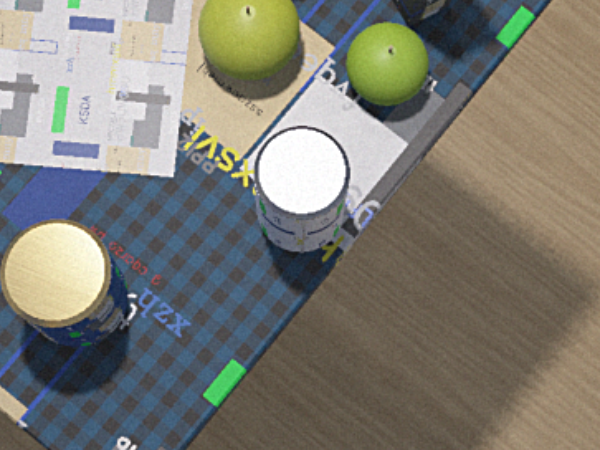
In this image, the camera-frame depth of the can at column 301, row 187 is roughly 0.949 meters.
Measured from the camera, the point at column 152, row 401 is 1.039 meters away.
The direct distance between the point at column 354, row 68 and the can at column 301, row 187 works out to 0.141 meters.
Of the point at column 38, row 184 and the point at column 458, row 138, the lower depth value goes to the point at column 38, row 184.
